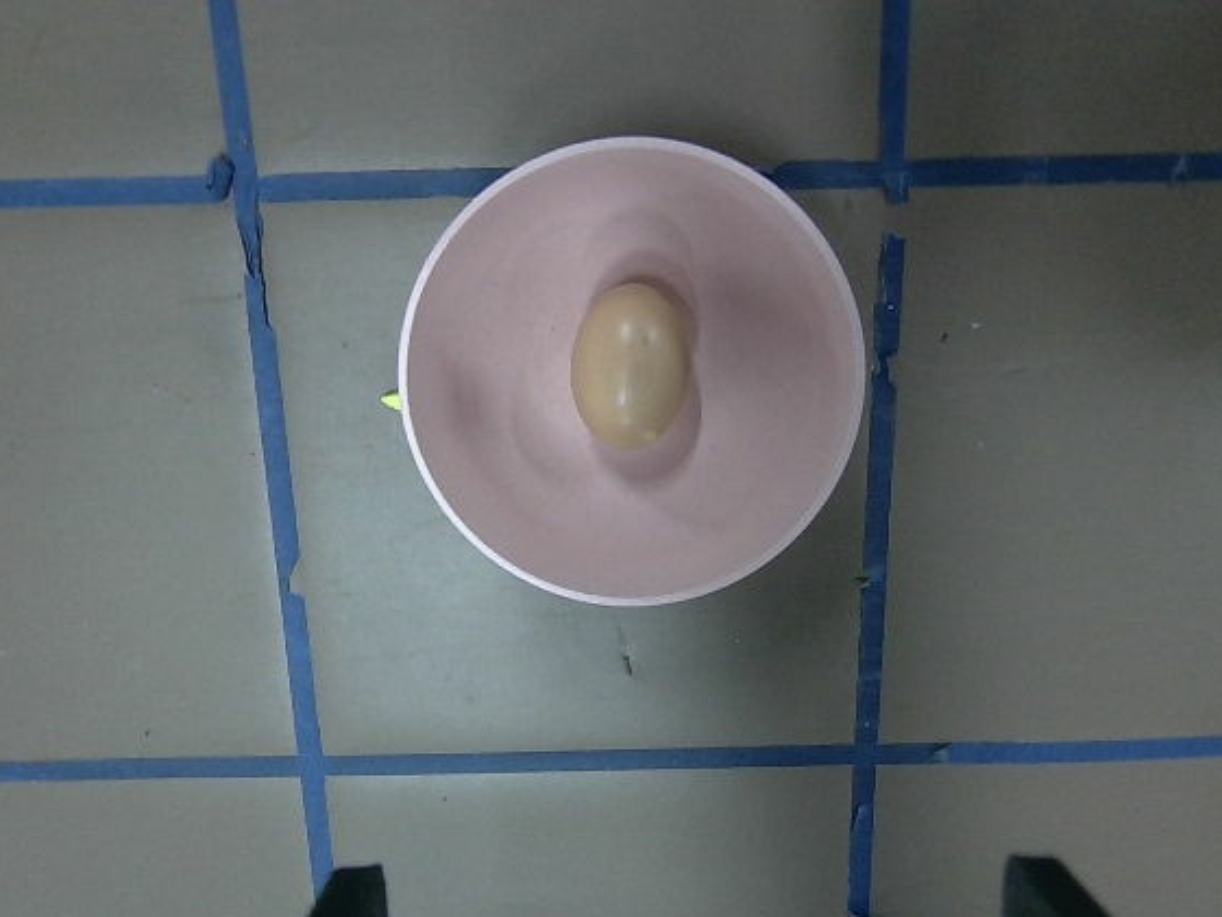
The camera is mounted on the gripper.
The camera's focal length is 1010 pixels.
Camera distance of the pink bowl @ (669, 521)?
38.0 centimeters

What's the actual width across the egg @ (630, 369)?
4.2 centimeters

Measure the width of the pink bowl @ (669, 521) from the image.
14.7 centimeters

How far is the egg @ (630, 369) from where the picture was taken?
35.0 centimeters

